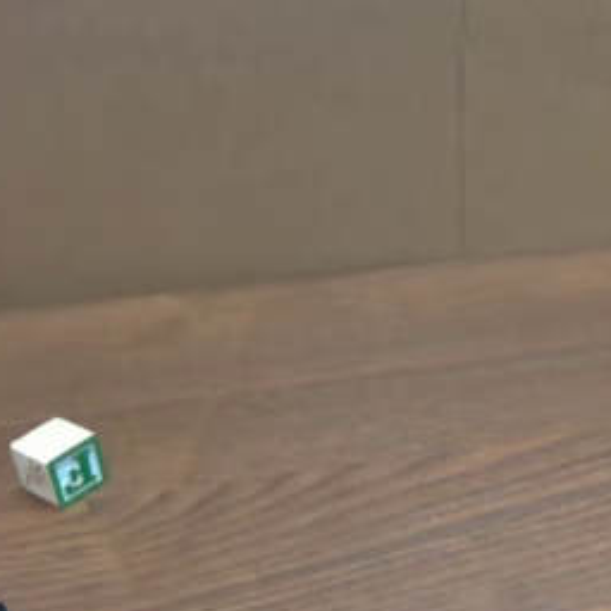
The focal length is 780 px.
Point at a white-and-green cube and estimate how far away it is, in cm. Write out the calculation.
Position in the image: (56, 459)
Edge pixels: (20, 482), (99, 443)
Apparent size = √((99 − 20)² + (482 − 443)²) = 88 px
Real size ≈ 4.2 cm
Depth = focal length × real size ÷ apparent size = 780 × 4.2 ÷ 88 = 37.2 cm
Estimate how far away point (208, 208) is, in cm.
58.7
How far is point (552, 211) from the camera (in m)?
0.63
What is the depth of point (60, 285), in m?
0.60
